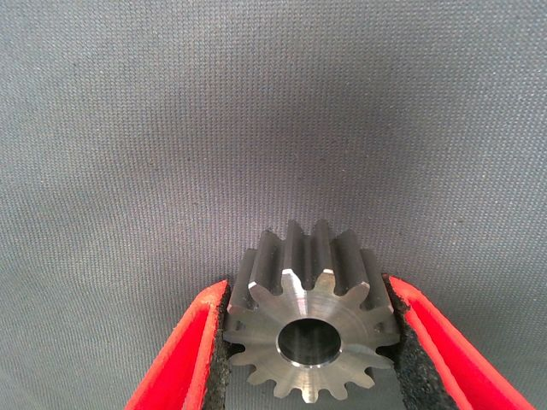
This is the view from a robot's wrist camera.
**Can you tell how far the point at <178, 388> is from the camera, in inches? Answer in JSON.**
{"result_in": 2.6}

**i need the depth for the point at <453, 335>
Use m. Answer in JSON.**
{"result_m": 0.068}

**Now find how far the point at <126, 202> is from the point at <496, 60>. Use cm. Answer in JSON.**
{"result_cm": 9.9}

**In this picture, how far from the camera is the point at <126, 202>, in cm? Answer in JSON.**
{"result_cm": 9.4}

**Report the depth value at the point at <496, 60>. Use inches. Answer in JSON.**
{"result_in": 2.8}

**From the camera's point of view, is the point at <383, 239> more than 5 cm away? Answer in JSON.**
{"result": true}

